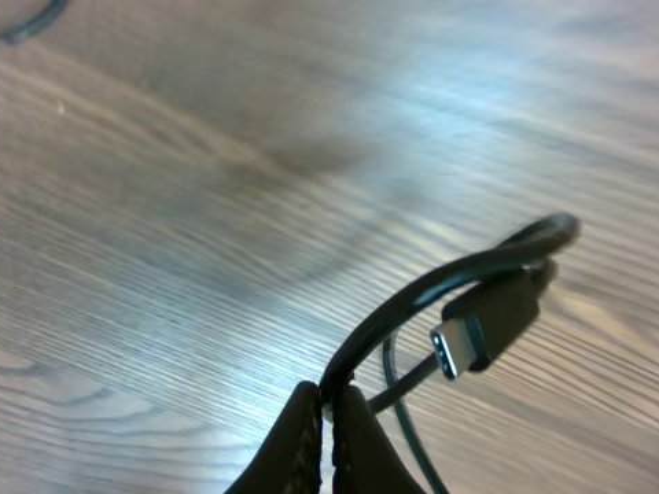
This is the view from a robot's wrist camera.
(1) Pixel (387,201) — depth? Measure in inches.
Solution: 8.8
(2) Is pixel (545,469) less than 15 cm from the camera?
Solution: no
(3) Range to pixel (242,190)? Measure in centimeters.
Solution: 22.1
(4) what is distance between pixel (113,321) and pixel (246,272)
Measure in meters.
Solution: 0.079
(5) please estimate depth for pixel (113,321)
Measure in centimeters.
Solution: 24.1
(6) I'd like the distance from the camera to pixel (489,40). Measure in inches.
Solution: 8.0
